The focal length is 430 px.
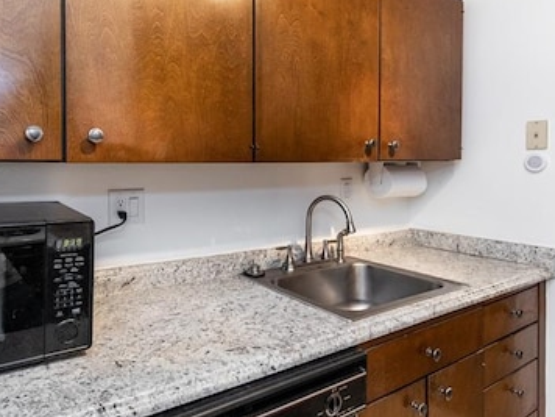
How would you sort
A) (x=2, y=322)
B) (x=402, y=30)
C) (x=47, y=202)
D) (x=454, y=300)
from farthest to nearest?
1. (x=402, y=30)
2. (x=454, y=300)
3. (x=47, y=202)
4. (x=2, y=322)

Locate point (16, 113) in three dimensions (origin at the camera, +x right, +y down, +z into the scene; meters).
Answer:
(-0.57, -0.21, 0.85)

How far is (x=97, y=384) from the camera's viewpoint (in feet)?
2.56

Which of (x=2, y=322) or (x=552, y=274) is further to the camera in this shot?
(x=552, y=274)

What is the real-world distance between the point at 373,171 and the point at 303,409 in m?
1.35

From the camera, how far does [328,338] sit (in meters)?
1.10

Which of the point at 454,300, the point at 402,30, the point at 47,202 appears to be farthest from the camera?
the point at 402,30

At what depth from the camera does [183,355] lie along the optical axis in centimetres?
94

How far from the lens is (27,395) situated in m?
0.72

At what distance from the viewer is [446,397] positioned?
4.80 feet

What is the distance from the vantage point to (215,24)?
3.91ft

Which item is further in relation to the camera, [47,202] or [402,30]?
[402,30]

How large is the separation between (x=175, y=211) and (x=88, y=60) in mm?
661

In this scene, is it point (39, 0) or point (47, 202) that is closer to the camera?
point (39, 0)

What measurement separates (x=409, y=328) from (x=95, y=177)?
1.04 metres

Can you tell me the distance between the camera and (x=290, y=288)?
65.1 inches

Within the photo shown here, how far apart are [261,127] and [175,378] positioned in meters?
0.76

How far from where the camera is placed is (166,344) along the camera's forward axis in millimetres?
987

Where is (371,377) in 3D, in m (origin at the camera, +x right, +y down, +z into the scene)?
(0.24, 0.45, 1.21)

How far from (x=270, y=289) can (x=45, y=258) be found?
2.70 ft

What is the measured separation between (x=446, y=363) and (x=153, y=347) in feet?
3.12

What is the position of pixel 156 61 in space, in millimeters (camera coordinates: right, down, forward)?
(-317, -379, 1073)

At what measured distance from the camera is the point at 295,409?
3.30 ft
